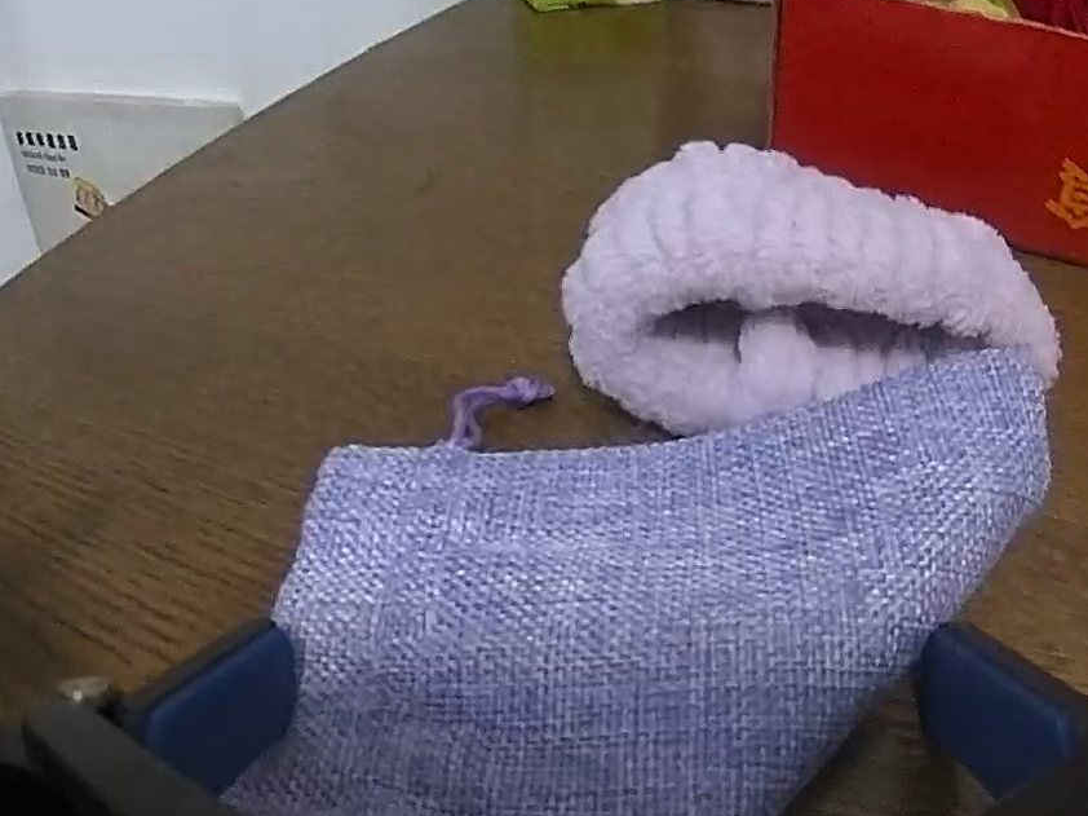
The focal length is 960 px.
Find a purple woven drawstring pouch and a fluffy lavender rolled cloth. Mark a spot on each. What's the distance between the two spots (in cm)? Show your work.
Purple woven drawstring pouch: at (611, 613), depth ≈ 12.4 cm
Fluffy lavender rolled cloth: at (792, 277), depth ≈ 17.8 cm
Difference across the image ≈ 6.1 cm
Depth difference = 17.8 − 12.4 = 5.4 cm
Distance = √(difference across the image² + depth difference²) = √(6.1² + 5.4²) = 8.1 cm
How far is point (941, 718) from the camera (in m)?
0.122
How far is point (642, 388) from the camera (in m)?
0.197
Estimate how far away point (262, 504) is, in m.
0.192
